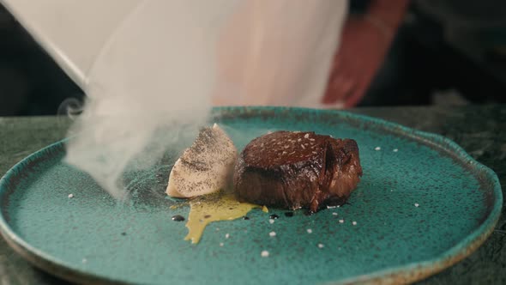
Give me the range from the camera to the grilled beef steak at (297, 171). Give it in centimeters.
48.6 cm
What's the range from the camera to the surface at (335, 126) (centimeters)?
57.6 cm
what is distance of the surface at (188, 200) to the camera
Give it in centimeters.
49.0 cm
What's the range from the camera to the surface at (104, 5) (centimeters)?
46.2 cm
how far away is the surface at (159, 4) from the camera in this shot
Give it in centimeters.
48.0 cm
